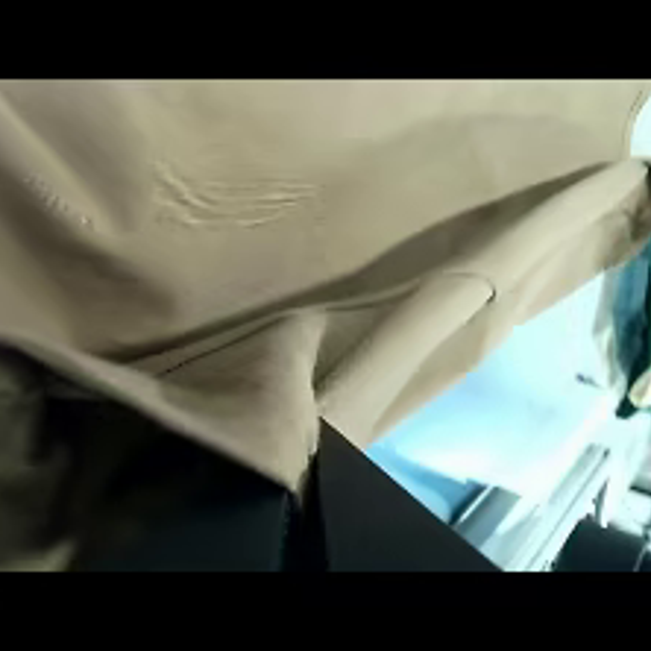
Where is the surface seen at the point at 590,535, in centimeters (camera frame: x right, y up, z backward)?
(27.5, -21.8, -73.6)

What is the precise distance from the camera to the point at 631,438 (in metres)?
0.97

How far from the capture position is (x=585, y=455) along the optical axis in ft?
2.64

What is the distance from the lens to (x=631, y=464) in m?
1.02

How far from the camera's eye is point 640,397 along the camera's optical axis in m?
0.90

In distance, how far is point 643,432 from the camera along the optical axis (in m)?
1.02

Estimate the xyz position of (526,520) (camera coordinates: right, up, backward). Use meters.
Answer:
(0.195, -0.189, -0.686)

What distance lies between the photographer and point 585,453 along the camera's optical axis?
803mm

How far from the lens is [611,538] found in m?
0.73

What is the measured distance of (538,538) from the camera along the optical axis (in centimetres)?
71.3

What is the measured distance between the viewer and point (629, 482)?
104.5 cm
